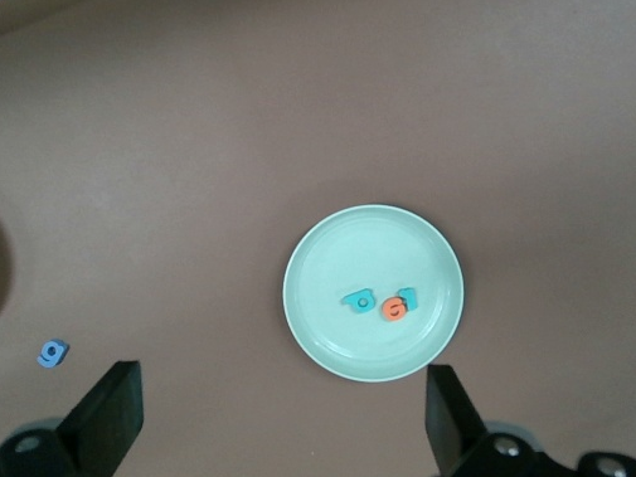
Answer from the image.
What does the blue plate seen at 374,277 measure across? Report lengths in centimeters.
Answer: Just about 19.8cm.
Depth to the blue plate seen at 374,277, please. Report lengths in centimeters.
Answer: It's roughly 55.6cm from the lens.
